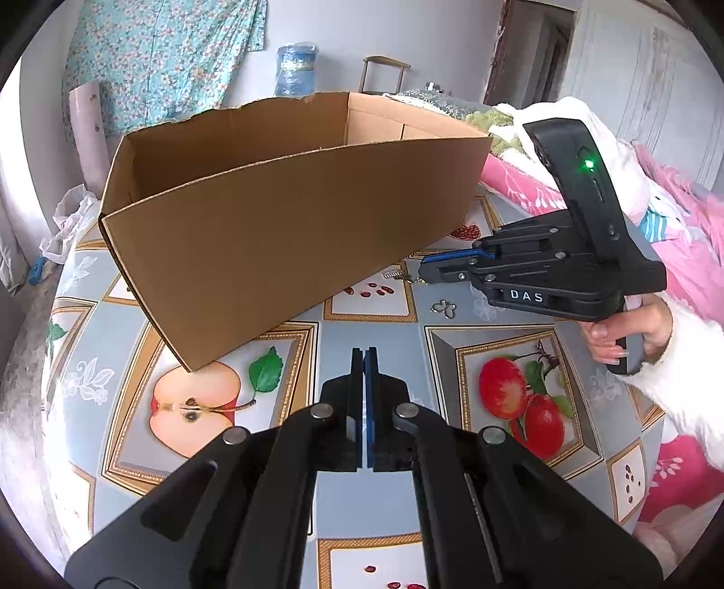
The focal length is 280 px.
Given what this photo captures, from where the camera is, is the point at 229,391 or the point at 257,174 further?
the point at 229,391

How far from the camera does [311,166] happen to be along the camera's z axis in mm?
122

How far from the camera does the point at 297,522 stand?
4.0cm

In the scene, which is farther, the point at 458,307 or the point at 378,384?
the point at 458,307

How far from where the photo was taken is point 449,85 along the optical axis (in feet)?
6.512

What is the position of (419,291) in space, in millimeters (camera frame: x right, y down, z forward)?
(47, 1, 227)

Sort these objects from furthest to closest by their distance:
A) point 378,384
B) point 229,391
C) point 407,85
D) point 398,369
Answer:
point 407,85 > point 398,369 > point 229,391 > point 378,384

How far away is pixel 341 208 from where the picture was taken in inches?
6.15

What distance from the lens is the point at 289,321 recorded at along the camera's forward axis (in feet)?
0.633

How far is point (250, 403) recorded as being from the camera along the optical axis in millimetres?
149

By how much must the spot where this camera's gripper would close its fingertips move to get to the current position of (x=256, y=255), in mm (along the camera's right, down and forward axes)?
(-55, -53, 6)

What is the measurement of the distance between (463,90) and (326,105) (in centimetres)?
263.8

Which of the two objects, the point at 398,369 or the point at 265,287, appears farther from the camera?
the point at 398,369

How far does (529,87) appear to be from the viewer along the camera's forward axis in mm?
2141

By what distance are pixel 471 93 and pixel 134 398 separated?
10.116ft

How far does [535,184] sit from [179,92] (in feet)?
6.131

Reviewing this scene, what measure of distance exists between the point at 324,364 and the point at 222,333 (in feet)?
0.222

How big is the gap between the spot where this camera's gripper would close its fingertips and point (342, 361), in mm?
50

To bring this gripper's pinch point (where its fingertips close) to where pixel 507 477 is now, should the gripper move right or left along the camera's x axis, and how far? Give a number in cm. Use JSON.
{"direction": "right", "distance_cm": 3.4}

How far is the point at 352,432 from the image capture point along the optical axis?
0.245 feet

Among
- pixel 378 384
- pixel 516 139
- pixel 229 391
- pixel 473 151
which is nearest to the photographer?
pixel 378 384

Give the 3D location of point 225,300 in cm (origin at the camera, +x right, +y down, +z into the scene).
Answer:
(-7.6, 0.6, 14.0)

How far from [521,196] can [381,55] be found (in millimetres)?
2068

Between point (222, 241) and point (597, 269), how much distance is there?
0.184m

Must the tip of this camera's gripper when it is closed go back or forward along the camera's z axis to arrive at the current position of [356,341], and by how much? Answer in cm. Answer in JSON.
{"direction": "forward", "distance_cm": 5.8}

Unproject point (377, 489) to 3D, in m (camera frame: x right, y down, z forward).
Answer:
(0.008, 0.106, 0.121)

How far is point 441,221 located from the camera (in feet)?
0.835
